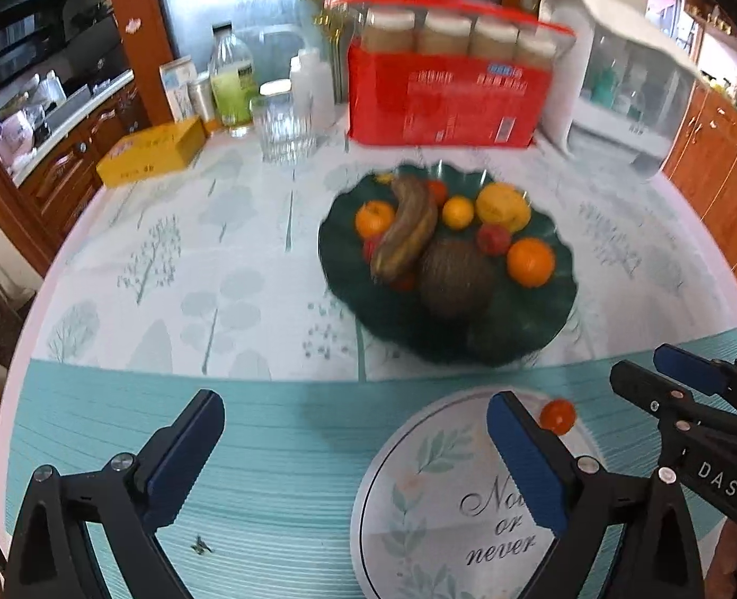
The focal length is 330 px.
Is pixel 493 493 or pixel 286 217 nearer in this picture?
pixel 493 493

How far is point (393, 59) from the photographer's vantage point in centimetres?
29.2

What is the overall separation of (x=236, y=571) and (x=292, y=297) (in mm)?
228

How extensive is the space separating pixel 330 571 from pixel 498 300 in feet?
0.82

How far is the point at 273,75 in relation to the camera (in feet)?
1.42

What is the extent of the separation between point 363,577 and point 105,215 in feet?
1.78

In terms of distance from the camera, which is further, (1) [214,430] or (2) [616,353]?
(2) [616,353]

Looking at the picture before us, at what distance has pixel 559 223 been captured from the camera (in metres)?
0.34

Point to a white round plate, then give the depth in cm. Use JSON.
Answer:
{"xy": [423, 516], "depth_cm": 18.0}

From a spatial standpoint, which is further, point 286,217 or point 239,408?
point 286,217

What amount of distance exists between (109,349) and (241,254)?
0.557ft

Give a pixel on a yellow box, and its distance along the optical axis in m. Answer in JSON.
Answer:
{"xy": [152, 150], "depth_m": 0.372}

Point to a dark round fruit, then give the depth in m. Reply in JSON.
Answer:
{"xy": [455, 277], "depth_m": 0.217}

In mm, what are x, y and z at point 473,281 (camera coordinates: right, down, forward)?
(73, -13, 219)

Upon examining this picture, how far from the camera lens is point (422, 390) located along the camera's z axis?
231mm

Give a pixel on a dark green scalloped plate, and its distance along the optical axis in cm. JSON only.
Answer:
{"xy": [524, 336], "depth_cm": 23.5}

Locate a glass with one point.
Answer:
(282, 129)

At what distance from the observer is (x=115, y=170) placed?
1.257 ft

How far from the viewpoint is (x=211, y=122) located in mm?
446

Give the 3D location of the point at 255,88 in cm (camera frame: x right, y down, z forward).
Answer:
(-17.4, -33.5, 41.3)

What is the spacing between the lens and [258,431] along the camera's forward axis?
212mm

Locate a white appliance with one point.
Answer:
(629, 98)

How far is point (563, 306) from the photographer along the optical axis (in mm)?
245
